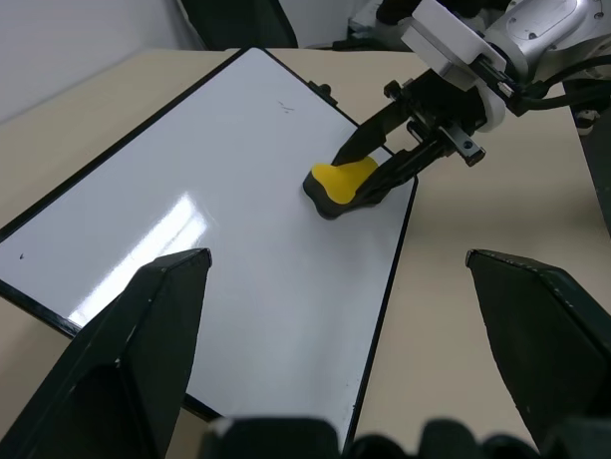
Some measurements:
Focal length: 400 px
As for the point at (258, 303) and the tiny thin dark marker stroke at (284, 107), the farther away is the tiny thin dark marker stroke at (284, 107).
